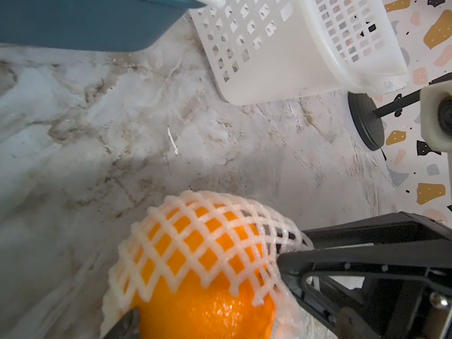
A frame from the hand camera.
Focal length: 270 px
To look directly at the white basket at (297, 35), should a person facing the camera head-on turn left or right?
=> left
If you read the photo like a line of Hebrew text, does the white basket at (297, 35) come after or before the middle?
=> before
